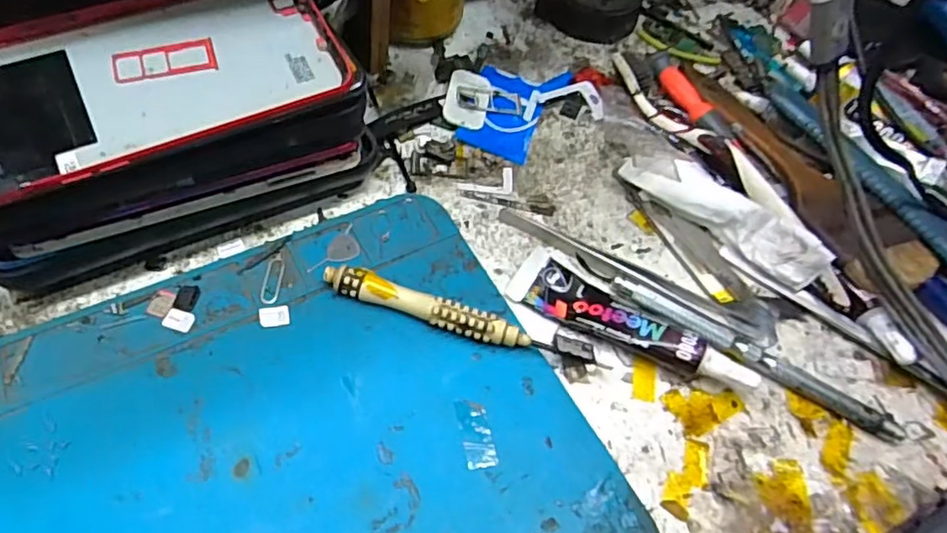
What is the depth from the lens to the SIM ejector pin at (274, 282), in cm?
28.4
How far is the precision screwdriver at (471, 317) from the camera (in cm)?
27.3
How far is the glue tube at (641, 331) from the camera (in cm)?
27.9
